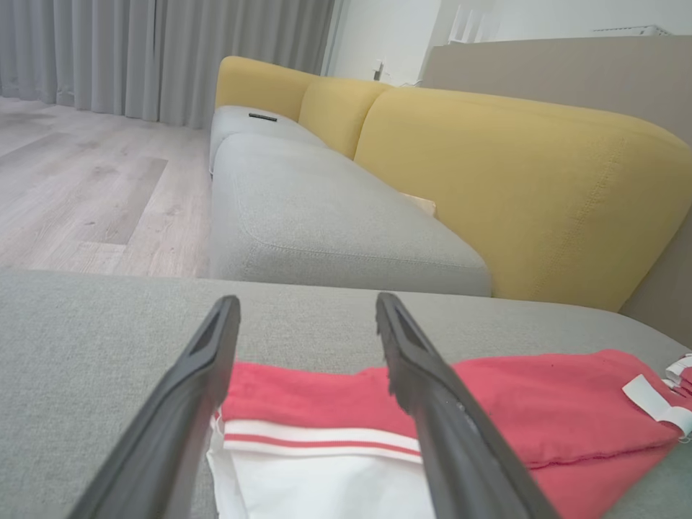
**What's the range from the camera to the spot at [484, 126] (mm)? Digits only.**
951

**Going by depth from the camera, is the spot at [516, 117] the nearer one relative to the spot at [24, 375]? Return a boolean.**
false

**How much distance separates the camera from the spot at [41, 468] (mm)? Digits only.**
156

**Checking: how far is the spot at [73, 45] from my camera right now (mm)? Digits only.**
2714

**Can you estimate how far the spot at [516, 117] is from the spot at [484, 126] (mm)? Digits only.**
84

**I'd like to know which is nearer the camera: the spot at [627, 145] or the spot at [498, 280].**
spot at [627, 145]

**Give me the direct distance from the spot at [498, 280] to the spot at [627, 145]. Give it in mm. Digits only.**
335

